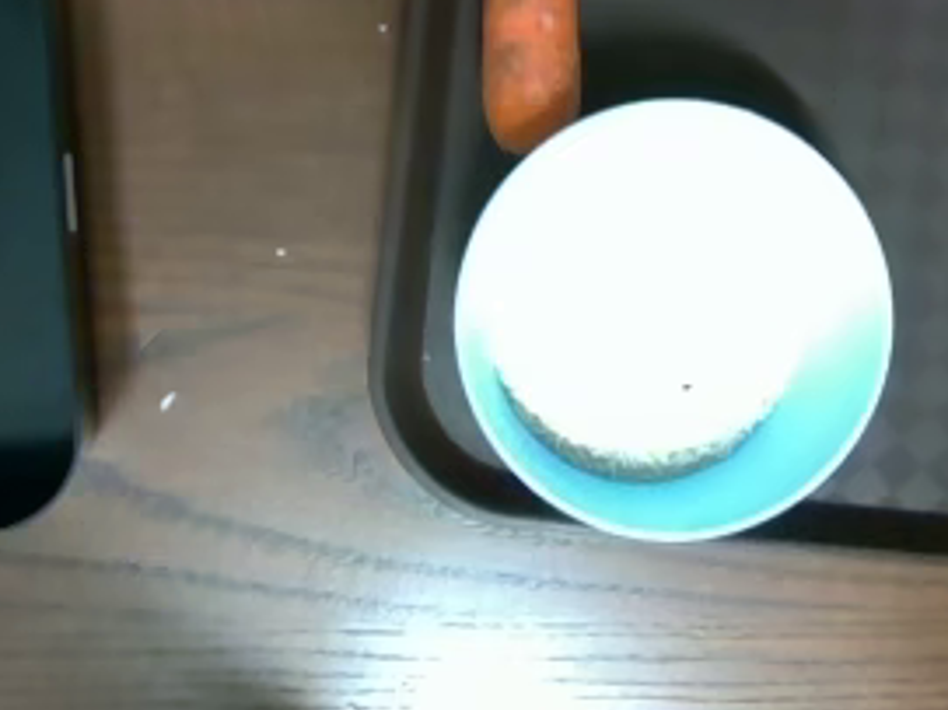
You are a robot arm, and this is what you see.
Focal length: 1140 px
**left or right: which way must the bowl at (673, 267) shift to be centred horizontally in the frame?**
left

**Is the light blue cup wider than a width of 3 inches?**
yes

**I'm curious, is the bowl at (673, 267) wider than 10 inches?**
no

